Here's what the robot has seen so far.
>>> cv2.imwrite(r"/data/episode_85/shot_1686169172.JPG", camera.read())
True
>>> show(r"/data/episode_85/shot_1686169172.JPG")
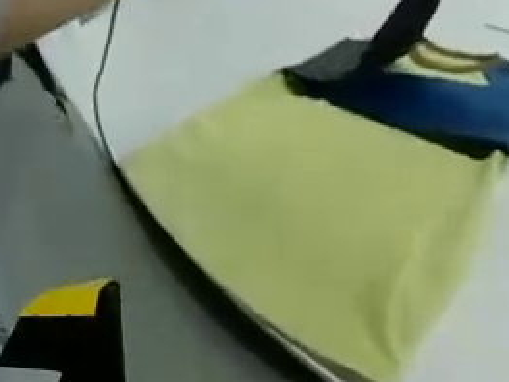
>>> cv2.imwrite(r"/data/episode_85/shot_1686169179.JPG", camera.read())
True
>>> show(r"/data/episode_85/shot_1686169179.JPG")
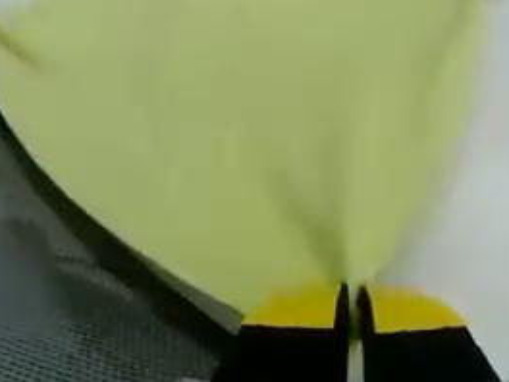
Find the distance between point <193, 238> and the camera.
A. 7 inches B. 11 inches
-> A.
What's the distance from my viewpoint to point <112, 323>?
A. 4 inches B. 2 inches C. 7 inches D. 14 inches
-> C.
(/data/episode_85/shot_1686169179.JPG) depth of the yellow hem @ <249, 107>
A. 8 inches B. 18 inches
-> A.
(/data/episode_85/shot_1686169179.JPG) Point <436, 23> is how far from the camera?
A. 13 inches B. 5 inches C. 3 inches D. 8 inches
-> D.
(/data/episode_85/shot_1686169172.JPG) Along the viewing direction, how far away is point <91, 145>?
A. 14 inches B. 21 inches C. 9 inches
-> B.
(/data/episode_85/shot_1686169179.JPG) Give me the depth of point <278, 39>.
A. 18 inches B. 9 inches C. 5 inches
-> B.
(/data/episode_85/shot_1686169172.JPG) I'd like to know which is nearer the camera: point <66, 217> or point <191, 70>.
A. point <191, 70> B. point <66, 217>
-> B.
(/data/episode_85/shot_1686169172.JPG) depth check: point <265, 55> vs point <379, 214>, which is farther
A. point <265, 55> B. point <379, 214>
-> A.
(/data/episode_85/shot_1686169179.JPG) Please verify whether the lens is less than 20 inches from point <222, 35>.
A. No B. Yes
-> B.
